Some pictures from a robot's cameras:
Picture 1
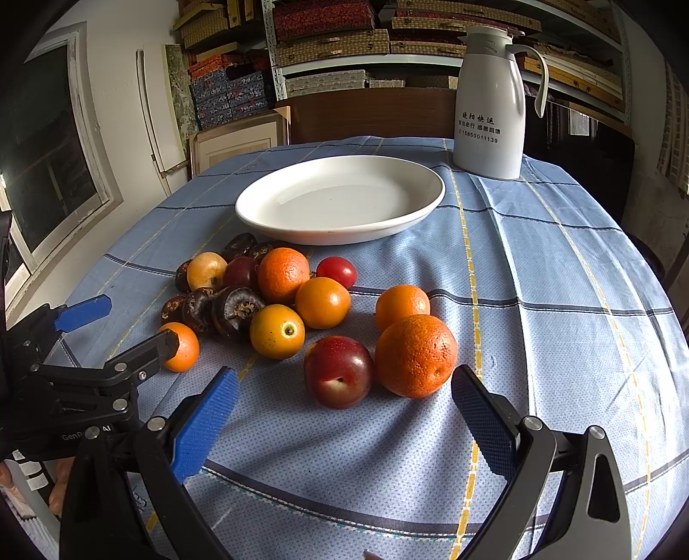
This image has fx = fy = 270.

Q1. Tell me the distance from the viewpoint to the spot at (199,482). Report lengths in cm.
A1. 10.9 cm

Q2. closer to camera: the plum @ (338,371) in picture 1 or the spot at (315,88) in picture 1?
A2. The plum @ (338,371) in picture 1

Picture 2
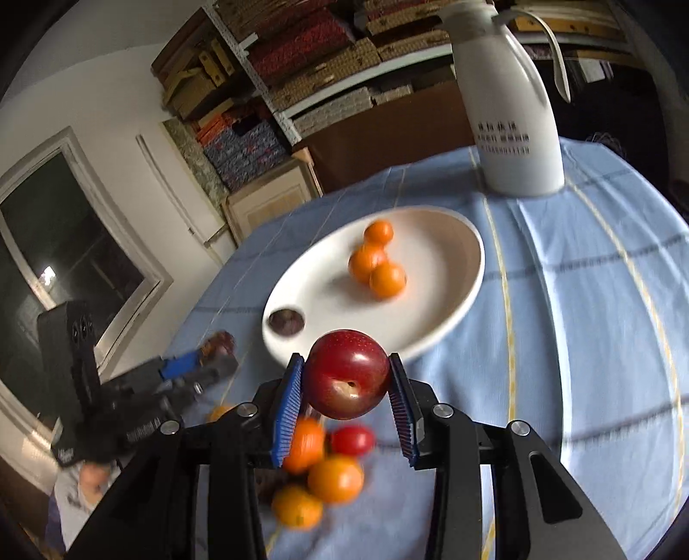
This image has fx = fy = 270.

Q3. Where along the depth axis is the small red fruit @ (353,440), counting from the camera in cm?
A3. 16.8 cm

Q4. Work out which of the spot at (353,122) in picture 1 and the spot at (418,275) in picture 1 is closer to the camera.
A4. The spot at (418,275) in picture 1

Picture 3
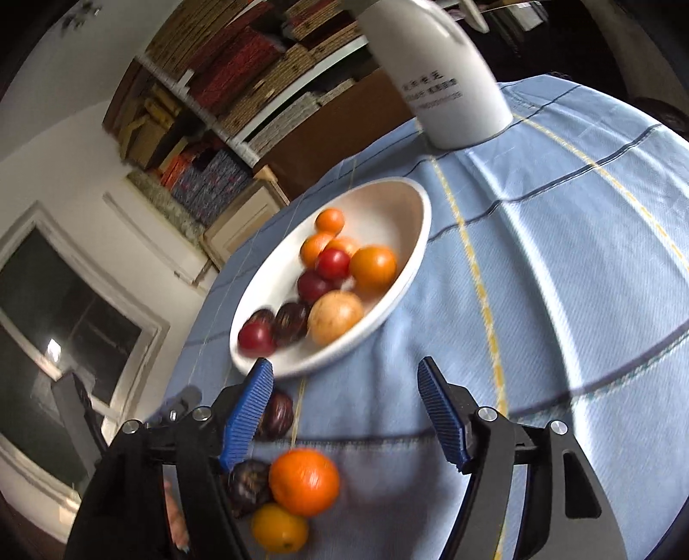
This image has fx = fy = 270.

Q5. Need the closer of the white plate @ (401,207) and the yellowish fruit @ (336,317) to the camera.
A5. The yellowish fruit

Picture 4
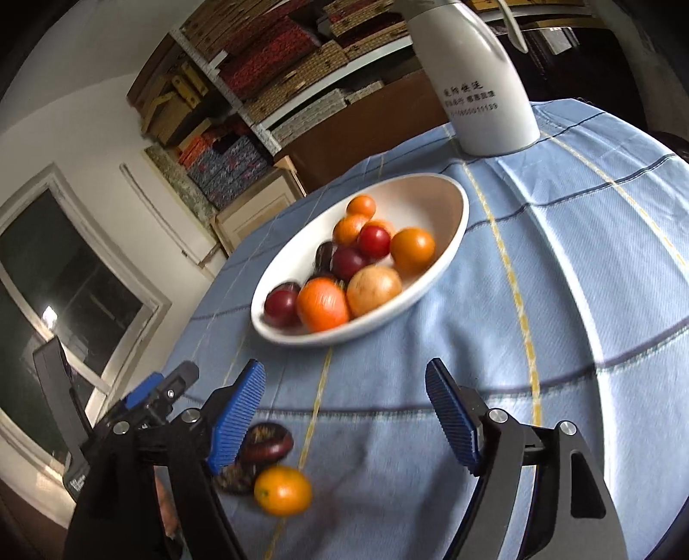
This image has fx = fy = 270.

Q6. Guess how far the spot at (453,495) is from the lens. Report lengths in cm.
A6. 9.8 cm

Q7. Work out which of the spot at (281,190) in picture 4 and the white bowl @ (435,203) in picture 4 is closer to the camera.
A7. The white bowl @ (435,203) in picture 4

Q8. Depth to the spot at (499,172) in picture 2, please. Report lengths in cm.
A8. 30.7 cm

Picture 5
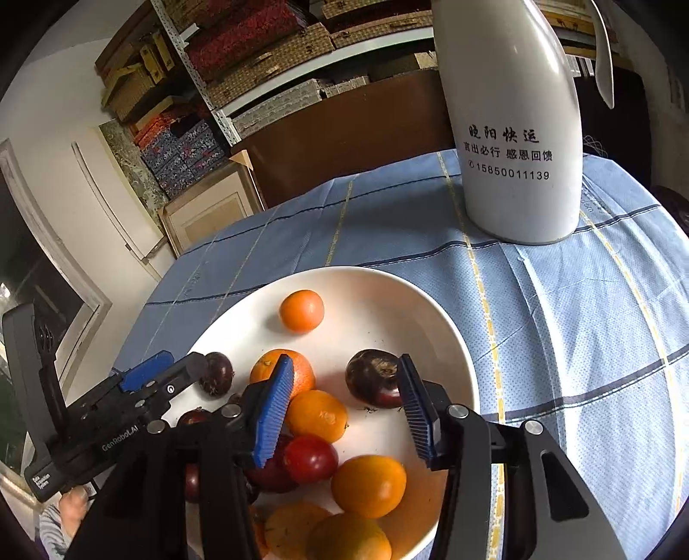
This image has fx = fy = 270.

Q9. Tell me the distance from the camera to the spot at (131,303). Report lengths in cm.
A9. 101.4 cm

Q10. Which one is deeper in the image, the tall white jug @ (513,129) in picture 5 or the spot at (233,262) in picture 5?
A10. The spot at (233,262) in picture 5

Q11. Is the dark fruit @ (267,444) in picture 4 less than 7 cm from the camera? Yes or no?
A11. No

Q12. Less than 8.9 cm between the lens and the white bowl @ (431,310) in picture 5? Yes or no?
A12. No

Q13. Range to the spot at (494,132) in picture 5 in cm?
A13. 15.9 cm

